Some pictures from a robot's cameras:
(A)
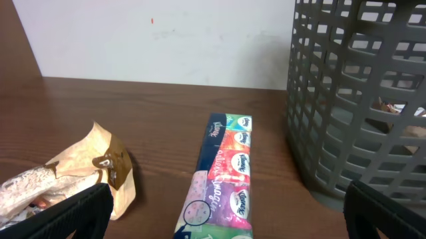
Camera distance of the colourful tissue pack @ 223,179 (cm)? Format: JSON {"result_cm": 24.4}
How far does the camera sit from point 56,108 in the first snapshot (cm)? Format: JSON {"result_cm": 49.4}
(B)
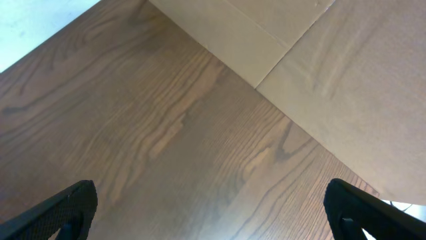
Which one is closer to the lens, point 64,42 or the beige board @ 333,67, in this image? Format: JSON {"result": "beige board @ 333,67"}
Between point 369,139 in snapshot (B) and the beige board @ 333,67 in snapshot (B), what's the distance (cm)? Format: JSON {"result_cm": 16.3}
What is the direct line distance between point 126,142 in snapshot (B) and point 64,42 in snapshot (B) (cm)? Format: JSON {"result_cm": 27.2}
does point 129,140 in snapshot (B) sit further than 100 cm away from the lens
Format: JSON {"result": false}
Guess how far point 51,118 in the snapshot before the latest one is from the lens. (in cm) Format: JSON {"result_cm": 45.5}
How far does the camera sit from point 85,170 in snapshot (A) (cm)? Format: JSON {"result_cm": 28.8}
